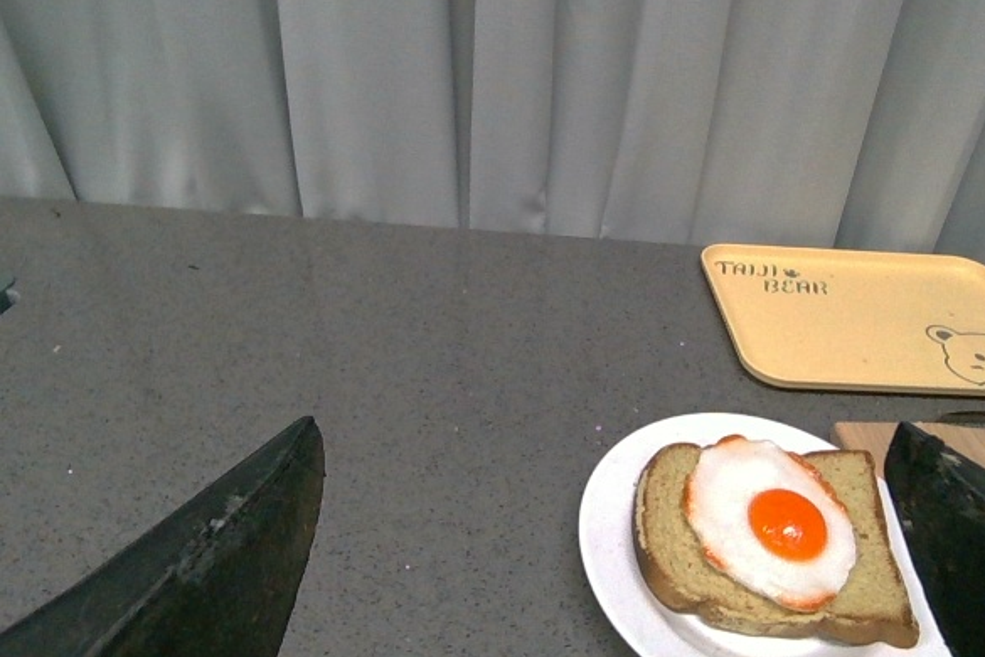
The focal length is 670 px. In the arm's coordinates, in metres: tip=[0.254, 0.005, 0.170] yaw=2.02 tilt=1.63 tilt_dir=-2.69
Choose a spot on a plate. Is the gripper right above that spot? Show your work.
Plate: pixel (633, 595)
Spot straight below the gripper: below the picture
Offset right in the picture ≈ 0.046 m
Offset up in the picture ≈ 0.163 m
Picture right, in the arm's axes = (cos(yaw), sin(yaw)) = (cos(2.02), sin(2.02)) = (-0.434, 0.901)
Picture up, in the arm's axes = (-sin(yaw), cos(yaw)) = (-0.901, -0.434)
Move = offset right × picture right + offset up × picture up = 0.046 × (-0.434, 0.901) + 0.163 × (-0.901, -0.434) = (-0.167, -0.029) m
Goal = tip + move = (0.254, 0.005) + (-0.167, -0.029) = (0.087, -0.024) m
Distance to move = √((-0.167)² + (-0.029)²) = 0.169 m
Lined up (within 0.02 m)? 0.169 ≥ 0.02, so no
